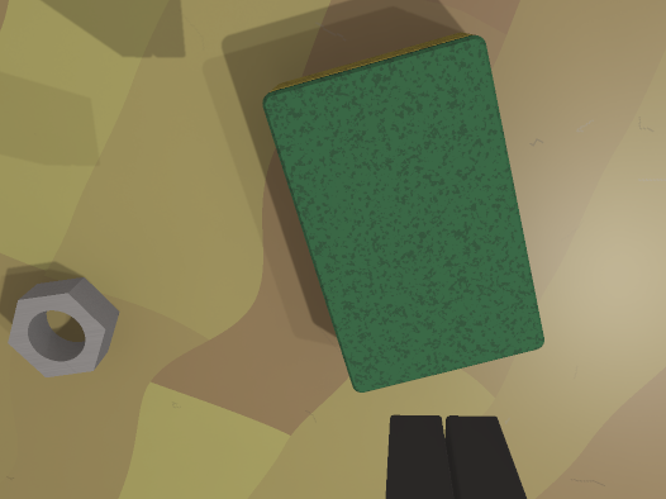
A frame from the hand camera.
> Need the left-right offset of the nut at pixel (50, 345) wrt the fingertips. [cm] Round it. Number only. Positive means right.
-14
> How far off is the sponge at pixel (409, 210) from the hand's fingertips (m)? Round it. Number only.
0.12
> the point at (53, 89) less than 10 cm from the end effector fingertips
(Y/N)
N
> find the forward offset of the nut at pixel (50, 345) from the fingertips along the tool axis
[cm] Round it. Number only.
14
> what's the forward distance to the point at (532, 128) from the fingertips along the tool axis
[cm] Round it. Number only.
16
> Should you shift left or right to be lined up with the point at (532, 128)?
right
